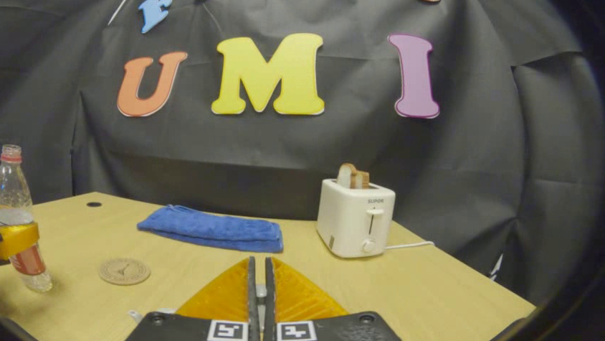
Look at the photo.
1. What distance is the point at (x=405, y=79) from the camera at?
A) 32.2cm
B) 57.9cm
B
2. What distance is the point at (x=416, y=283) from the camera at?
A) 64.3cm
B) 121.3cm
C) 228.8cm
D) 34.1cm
D
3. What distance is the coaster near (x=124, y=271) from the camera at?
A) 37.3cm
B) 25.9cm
B
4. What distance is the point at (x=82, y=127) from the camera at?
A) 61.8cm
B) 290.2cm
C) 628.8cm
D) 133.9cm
A
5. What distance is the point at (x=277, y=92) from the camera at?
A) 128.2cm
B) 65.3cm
B
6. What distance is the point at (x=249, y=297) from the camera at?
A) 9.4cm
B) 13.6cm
A
